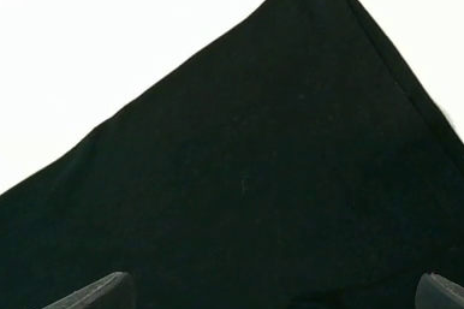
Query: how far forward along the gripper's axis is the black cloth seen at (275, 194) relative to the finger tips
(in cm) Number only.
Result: 14.9
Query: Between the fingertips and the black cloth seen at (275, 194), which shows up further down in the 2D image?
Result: the fingertips
